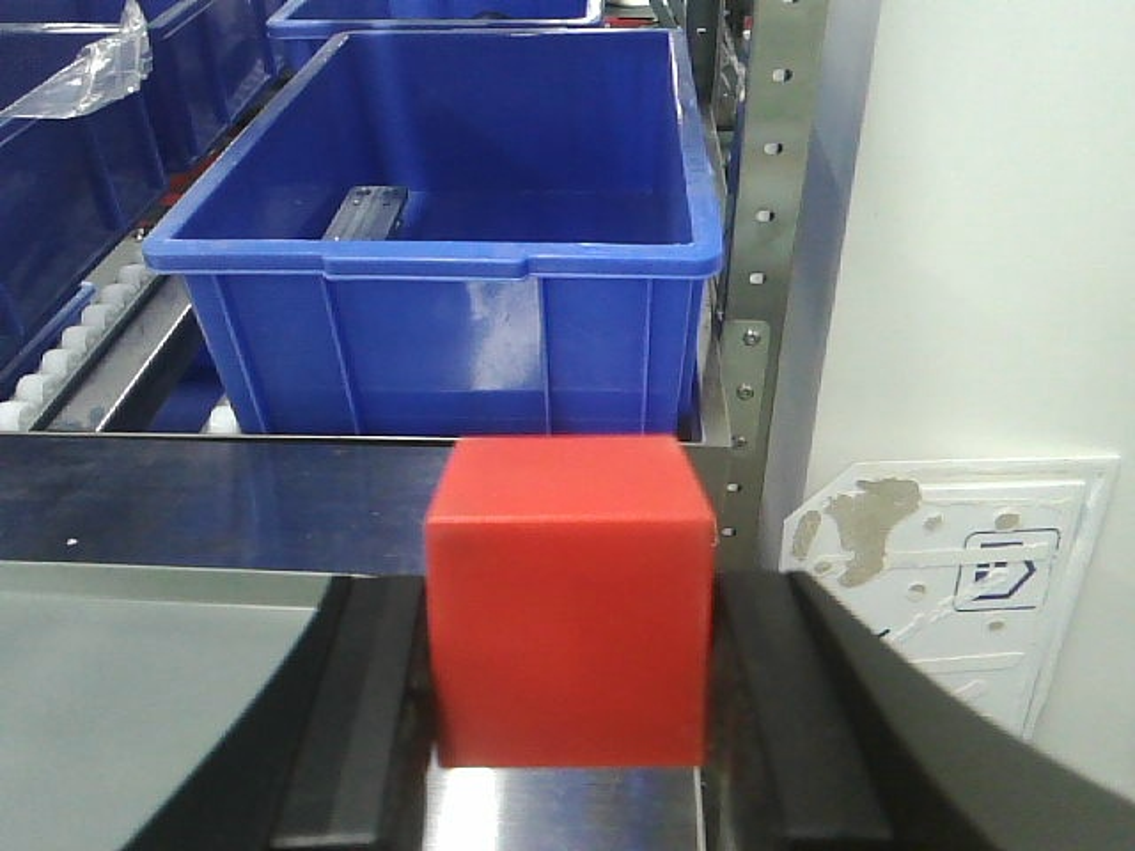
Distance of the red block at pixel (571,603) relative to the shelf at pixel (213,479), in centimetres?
50.2
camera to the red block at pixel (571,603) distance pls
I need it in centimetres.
10.6
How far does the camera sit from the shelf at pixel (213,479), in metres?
0.554
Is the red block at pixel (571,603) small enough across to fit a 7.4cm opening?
yes
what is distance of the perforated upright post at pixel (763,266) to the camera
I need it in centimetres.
67.5
